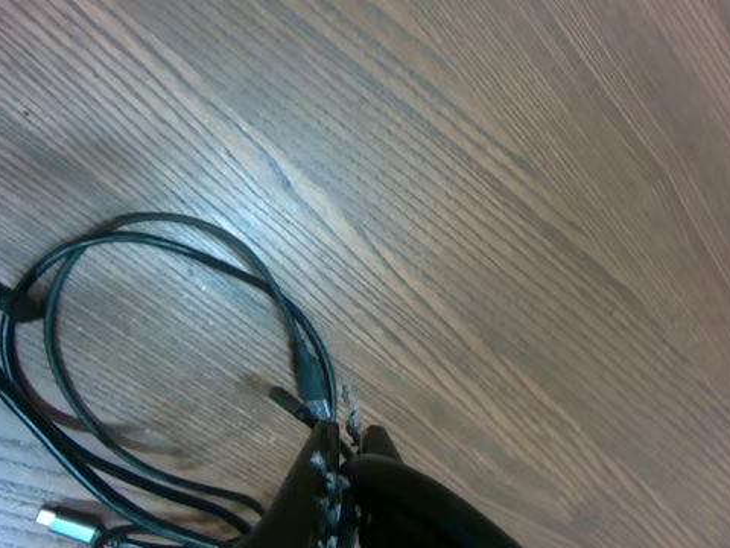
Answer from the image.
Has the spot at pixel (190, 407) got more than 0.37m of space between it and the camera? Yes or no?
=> No
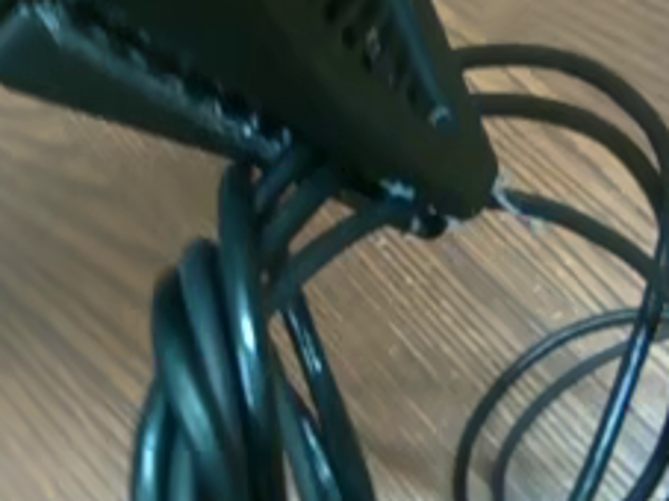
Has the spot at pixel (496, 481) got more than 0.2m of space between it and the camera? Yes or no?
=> Yes
